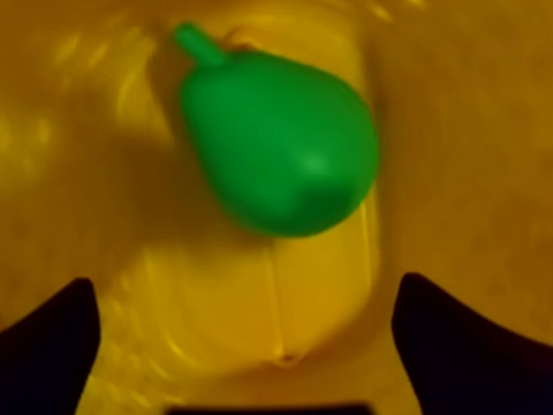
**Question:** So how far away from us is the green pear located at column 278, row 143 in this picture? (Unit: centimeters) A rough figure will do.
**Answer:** 15 cm.

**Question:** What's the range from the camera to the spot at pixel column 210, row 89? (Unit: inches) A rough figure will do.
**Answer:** 6 in.

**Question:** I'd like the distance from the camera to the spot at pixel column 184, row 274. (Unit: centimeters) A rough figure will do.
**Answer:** 22 cm.

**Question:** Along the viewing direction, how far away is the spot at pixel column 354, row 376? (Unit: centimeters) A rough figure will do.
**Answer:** 22 cm.

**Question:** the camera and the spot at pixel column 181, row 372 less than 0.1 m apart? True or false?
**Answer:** False.

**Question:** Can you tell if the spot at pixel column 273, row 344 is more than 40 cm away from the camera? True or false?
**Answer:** False.

